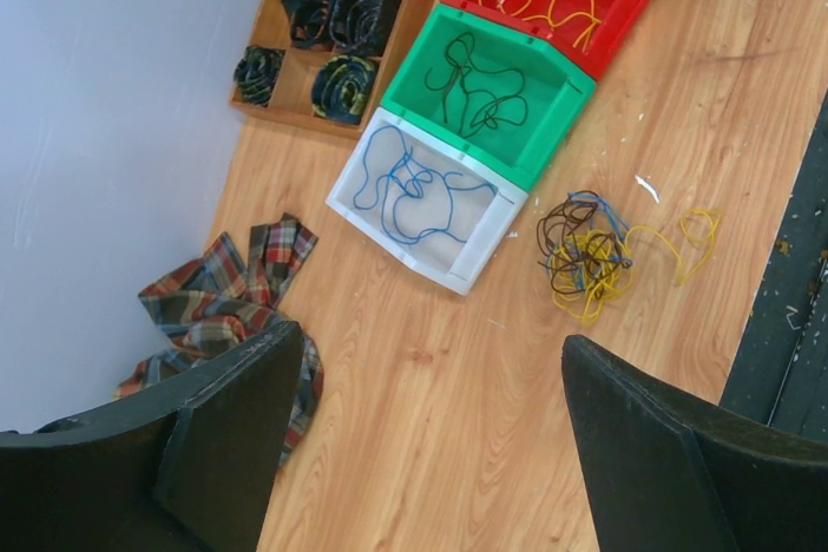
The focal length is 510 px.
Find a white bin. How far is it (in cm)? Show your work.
Position in the image: (442, 186)
Edges: (349, 160), (496, 244)
Apparent size = sqrt((496 - 349)^2 + (244 - 160)^2) = 169 px
True size ≈ 18.4 cm
Distance = focal length * true size / apparent size = 510 * 18.4 / 169 = 55.5 cm
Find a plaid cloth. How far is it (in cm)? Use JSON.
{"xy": [209, 303], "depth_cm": 70.3}
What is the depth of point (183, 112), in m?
0.692
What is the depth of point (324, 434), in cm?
61.5
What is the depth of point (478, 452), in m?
0.518
